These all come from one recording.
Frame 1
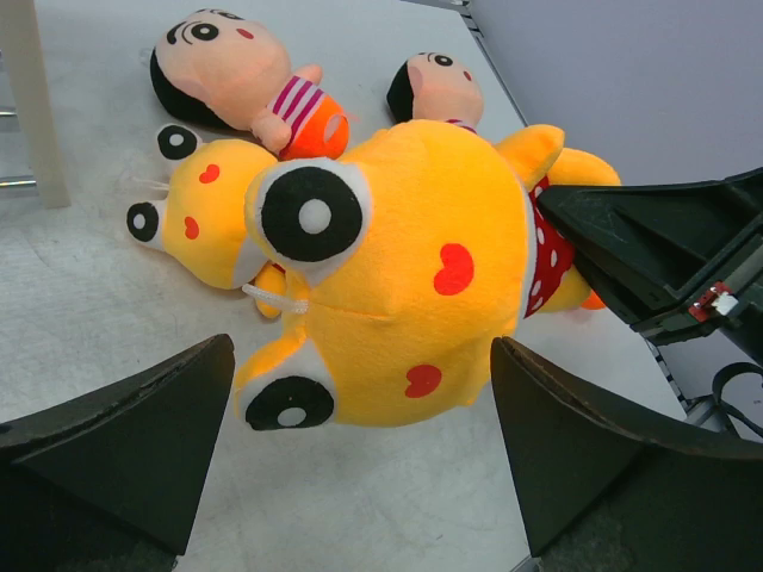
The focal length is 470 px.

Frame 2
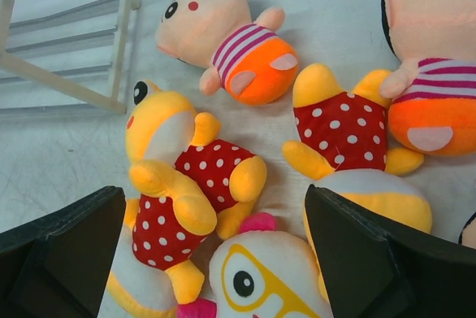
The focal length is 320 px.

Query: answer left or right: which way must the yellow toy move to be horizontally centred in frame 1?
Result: right
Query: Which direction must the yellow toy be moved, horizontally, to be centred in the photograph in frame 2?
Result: left
